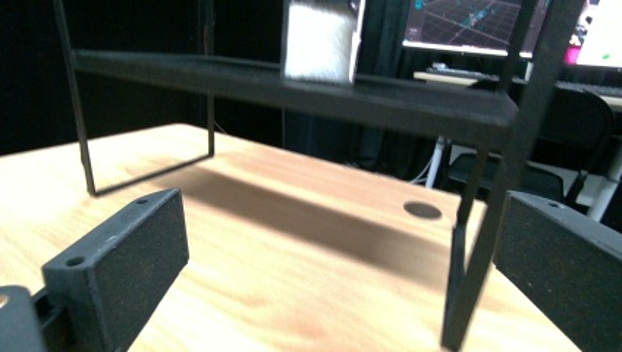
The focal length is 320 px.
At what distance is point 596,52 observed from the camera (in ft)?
4.71

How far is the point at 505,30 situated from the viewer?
1640 mm

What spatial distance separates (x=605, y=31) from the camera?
1406 millimetres

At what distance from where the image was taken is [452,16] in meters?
1.76

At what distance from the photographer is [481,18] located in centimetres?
169.1

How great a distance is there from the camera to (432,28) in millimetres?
1838

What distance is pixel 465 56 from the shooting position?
1810 millimetres

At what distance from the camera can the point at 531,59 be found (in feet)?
5.27
